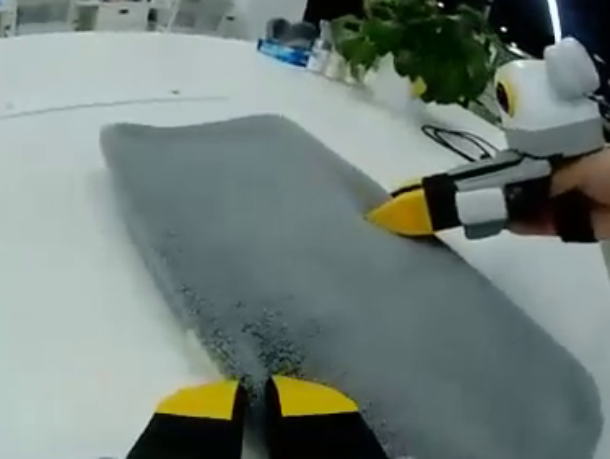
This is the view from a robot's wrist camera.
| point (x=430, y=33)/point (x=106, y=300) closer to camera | point (x=106, y=300) |
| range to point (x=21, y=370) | 8.8cm |
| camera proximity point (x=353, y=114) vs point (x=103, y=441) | point (x=103, y=441) |
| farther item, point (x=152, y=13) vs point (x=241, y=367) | point (x=152, y=13) |
